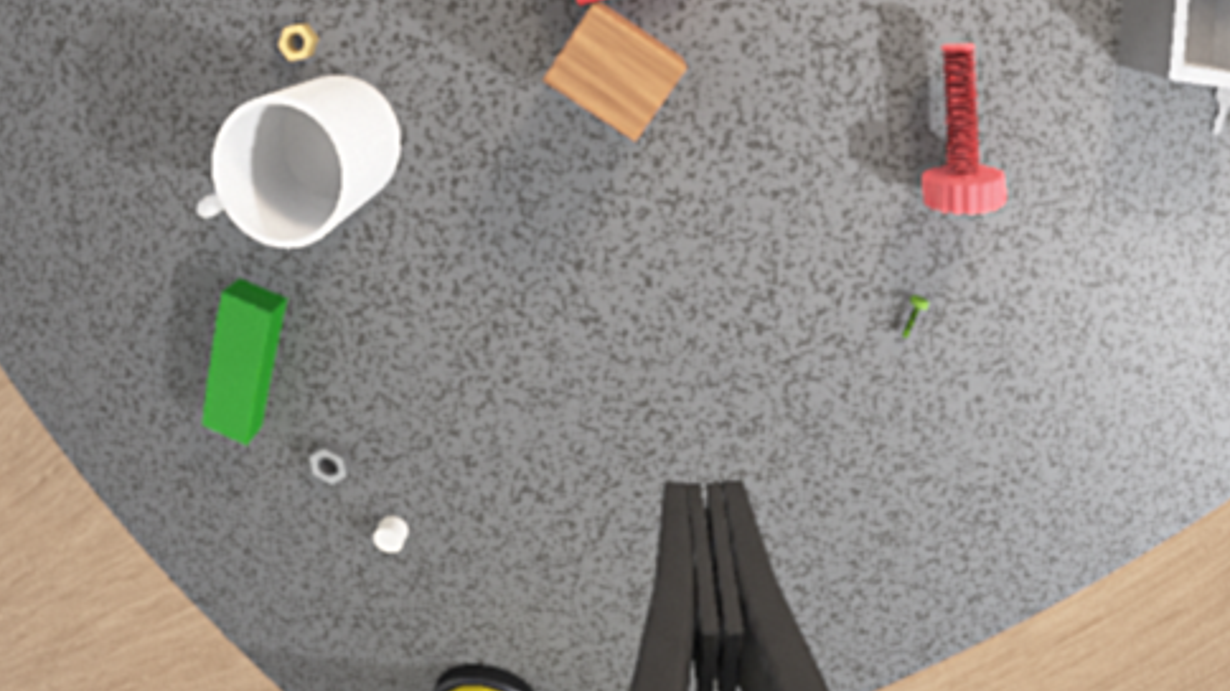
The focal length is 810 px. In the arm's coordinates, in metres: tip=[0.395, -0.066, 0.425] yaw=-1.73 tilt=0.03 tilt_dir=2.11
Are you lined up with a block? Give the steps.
Block: pixel (616, 69)
Spot straight below the gripper: (670, 141)
Gap right in the picture: about -0.027 m
Gap up in the picture: about 0.048 m
Picture right, in the arm's axes = (cos(yaw), sin(yaw)) = (cos(-1.73), sin(-1.73)) = (-0.159, -0.987)
Picture up, in the arm's axes = (-sin(yaw), cos(yaw)) = (0.987, -0.159)
Move = gap right * picture right + gap up * picture up = -0.027 * (-0.159, -0.987) + 0.048 * (0.987, -0.159) = (0.052, 0.019) m
Goal = tip + move = (0.395, -0.066) + (0.052, 0.019) = (0.447, -0.047) m
Distance to move = sqrt(0.052^2 + 0.019^2) = 0.055 m
Lined up (within 0.02 m)? 0.055 >= 0.02, so no
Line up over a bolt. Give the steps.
Bolt: pixel (961, 118)
Spot straight below the gripper: (670, 141)
Gap right in the picture: about 0.159 m
Gap up in the picture: about 0.023 m
Picture right, in the arm's axes = (cos(yaw), sin(yaw)) = (cos(-1.73), sin(-1.73)) = (-0.159, -0.987)
Picture up, in the arm's axes = (-sin(yaw), cos(yaw)) = (0.987, -0.159)
Move = gap right * picture right + gap up * picture up = 0.159 * (-0.159, -0.987) + 0.023 * (0.987, -0.159) = (-0.003, -0.161) m
Goal = tip + move = (0.395, -0.066) + (-0.003, -0.161) = (0.392, -0.227) m
Distance to move = sqrt((-0.003)^2 + (-0.161)^2) = 0.161 m
Lined up to begin with (within 0.02 m)? 0.161 >= 0.02, so no
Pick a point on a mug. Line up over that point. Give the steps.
Mug: pixel (301, 161)
Spot straight below the gripper: (670, 141)
Gap right in the picture: about -0.223 m
Gap up in the picture: about -0.004 m
Picture right, in the arm's axes = (cos(yaw), sin(yaw)) = (cos(-1.73), sin(-1.73)) = (-0.159, -0.987)
Picture up, in the arm's axes = (-sin(yaw), cos(yaw)) = (0.987, -0.159)
Move = gap right * picture right + gap up * picture up = -0.223 * (-0.159, -0.987) + (-0.004) * (0.987, -0.159) = (0.032, 0.221) m
Goal = tip + move = (0.395, -0.066) + (0.032, 0.221) = (0.427, 0.155) m
Distance to move = sqrt(0.032^2 + 0.221^2) = 0.223 m
Lined up to begin with (within 0.02 m)? 0.223 >= 0.02, so no
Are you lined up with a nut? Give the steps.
Nut: pixel (308, 41)
Spot straight below the gripper: (670, 141)
Gap right in the picture: about -0.208 m
Gap up in the picture: about 0.068 m
Picture right, in the arm's axes = (cos(yaw), sin(yaw)) = (cos(-1.73), sin(-1.73)) = (-0.159, -0.987)
Picture up, in the arm's axes = (-sin(yaw), cos(yaw)) = (0.987, -0.159)
Move = gap right * picture right + gap up * picture up = -0.208 * (-0.159, -0.987) + 0.068 * (0.987, -0.159) = (0.100, 0.194) m
Goal = tip + move = (0.395, -0.066) + (0.100, 0.194) = (0.495, 0.128) m
Distance to move = sqrt(0.100^2 + 0.194^2) = 0.218 m
Lined up (within 0.02 m)? 0.218 >= 0.02, so no
